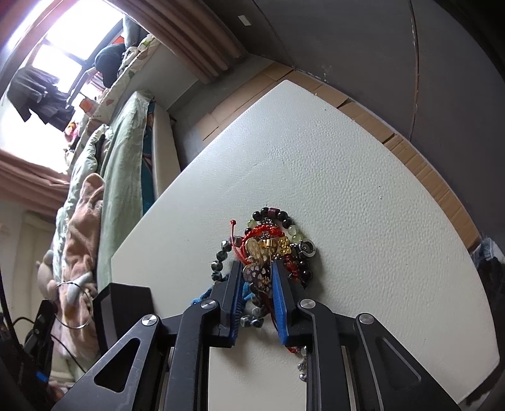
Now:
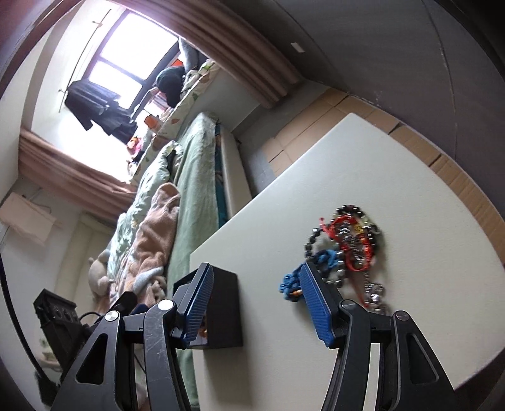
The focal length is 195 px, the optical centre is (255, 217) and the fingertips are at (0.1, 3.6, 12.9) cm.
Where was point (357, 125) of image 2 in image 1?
[291, 94]
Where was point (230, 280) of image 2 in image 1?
[142, 298]
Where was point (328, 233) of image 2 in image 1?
[239, 252]
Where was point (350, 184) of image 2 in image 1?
[276, 174]
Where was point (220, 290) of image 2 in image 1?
[130, 310]
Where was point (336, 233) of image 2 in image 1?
[251, 251]
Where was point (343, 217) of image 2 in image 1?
[262, 226]
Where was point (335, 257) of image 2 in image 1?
[250, 288]
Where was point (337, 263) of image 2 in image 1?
[252, 296]
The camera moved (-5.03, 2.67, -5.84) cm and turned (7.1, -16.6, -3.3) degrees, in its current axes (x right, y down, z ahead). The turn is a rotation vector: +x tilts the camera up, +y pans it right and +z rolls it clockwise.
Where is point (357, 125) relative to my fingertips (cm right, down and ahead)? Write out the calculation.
Match in image 1: (291, 94)
Lens distortion: too large to triangulate
Estimated depth: about 23.4 cm
Right of the camera: about 14.9 cm
Down from the camera: about -13.5 cm
From the fingertips = (right, down, depth) - fingertips = (14.9, -13.5, 23.4) - (0.1, 3.6, 12.9) = (14.8, -17.1, 10.5) cm
Between the fingers? no
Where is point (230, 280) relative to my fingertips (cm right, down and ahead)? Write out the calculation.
Match in image 1: (142, 298)
Lens distortion: too large to triangulate
Estimated depth: about 27.9 cm
Right of the camera: about -3.7 cm
Down from the camera: about 9.4 cm
From the fingertips = (right, down, depth) - fingertips = (-3.7, 9.4, 27.9) - (0.1, 3.6, 12.9) = (-3.8, 5.8, 15.0) cm
Between the fingers? no
